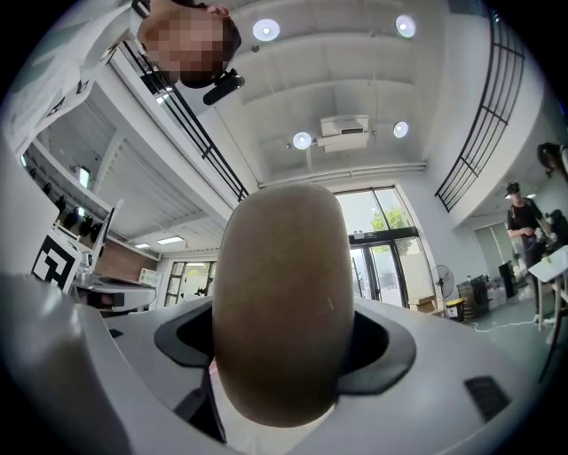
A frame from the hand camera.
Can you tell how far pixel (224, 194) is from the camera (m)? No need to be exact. Approx. 2.10 m
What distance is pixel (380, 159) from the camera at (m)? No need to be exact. Approx. 3.76 m
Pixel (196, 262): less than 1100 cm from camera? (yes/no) Yes
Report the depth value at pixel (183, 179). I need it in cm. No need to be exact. Approx. 141 cm
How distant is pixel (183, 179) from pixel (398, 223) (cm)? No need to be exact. Approx. 504 cm
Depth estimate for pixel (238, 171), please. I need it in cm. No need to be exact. Approx. 321 cm
